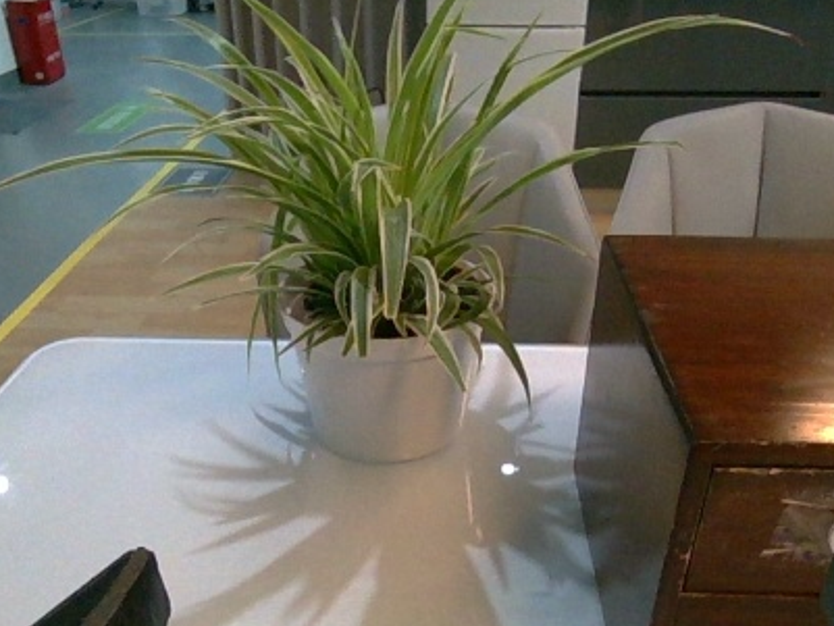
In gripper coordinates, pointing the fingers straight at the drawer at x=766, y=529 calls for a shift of 156 millimeters right and 172 millimeters down.
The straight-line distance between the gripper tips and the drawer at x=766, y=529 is 324 millimeters.
